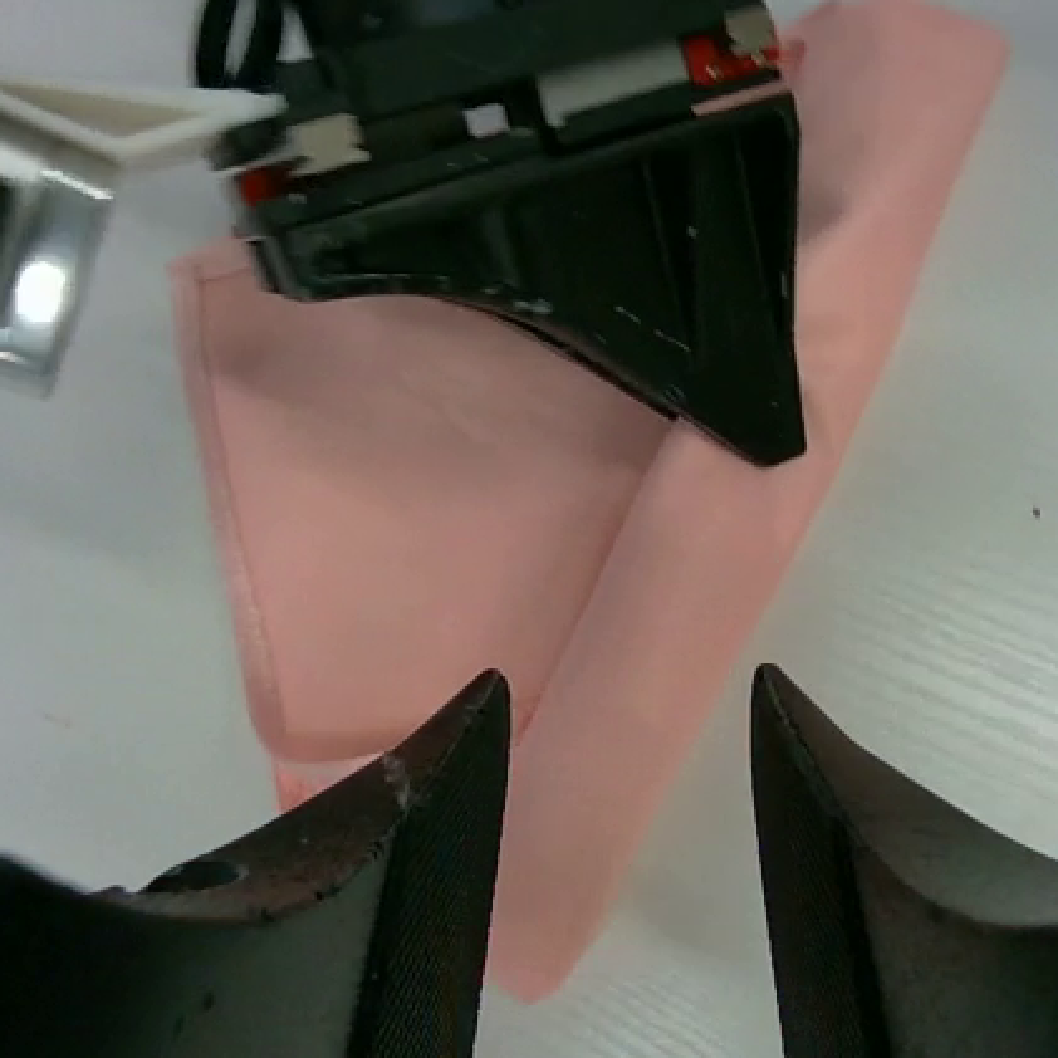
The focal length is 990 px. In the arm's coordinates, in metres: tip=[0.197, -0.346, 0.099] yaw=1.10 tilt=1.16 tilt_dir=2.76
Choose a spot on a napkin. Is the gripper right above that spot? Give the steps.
Napkin: pixel (418, 539)
Spot straight below the gripper: (700, 744)
Error right in the picture ≈ -0.072 m
Error up in the picture ≈ 0.054 m
Picture right, in the arm's axes = (cos(yaw), sin(yaw)) = (cos(1.10), sin(1.10)) = (0.454, 0.891)
Picture up, in the arm's axes = (-sin(yaw), cos(yaw)) = (-0.891, 0.454)
Move = error right × picture right + error up × picture up = -0.072 × (0.454, 0.891) + 0.054 × (-0.891, 0.454) = (-0.081, -0.040) m
Target = tip + move = (0.197, -0.346) + (-0.081, -0.040) = (0.116, -0.386) m
Distance to move = √((-0.081)² + (-0.040)²) = 0.090 m
Lined up (within 0.02 m)? 0.090 ≥ 0.02, so no
